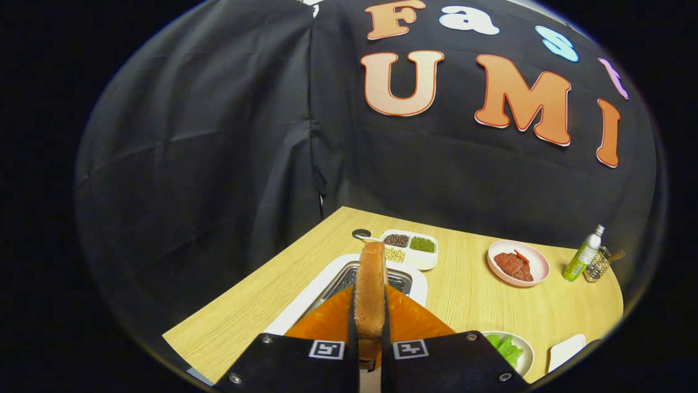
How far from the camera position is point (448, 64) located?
51.6cm

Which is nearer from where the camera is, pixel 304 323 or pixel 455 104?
pixel 304 323

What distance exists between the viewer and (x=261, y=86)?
0.63m

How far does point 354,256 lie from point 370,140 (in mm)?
684

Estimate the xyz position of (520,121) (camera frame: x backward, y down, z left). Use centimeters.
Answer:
(-45.3, -29.4, -54.9)

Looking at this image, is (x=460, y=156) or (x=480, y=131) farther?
(x=460, y=156)

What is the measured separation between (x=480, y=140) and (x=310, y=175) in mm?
739

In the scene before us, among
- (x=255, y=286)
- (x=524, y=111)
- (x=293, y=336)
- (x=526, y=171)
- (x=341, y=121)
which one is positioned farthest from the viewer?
(x=341, y=121)

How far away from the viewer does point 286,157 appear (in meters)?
0.83

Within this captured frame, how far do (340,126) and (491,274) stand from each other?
87.5 centimetres

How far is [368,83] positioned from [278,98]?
1.240 feet

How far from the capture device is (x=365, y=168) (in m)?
0.90

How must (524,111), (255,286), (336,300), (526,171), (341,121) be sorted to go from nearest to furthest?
(336,300)
(255,286)
(524,111)
(526,171)
(341,121)

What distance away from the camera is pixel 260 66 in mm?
587

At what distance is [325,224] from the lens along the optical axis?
658 millimetres

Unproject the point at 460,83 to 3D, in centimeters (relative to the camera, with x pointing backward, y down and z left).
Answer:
(-52.6, -45.4, -36.8)

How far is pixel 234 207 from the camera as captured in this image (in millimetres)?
708

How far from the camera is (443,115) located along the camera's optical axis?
615 millimetres

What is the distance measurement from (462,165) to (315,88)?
0.75 meters

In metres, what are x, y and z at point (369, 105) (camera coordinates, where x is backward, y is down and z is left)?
(-0.773, -0.433, -0.078)

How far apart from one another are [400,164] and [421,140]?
144 millimetres

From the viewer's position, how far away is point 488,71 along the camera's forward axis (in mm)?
442

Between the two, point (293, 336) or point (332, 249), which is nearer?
point (293, 336)
